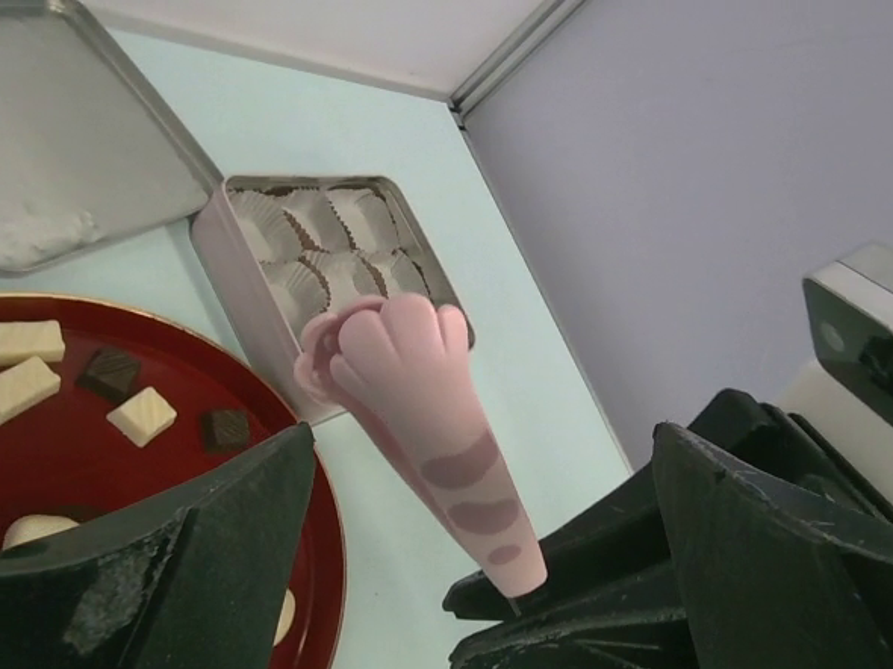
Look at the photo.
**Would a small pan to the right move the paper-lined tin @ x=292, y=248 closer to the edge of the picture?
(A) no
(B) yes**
(B)

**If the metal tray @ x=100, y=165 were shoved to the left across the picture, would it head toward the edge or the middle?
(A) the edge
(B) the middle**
(A)

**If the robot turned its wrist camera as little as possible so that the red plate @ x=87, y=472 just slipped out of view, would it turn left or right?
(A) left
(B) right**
(B)

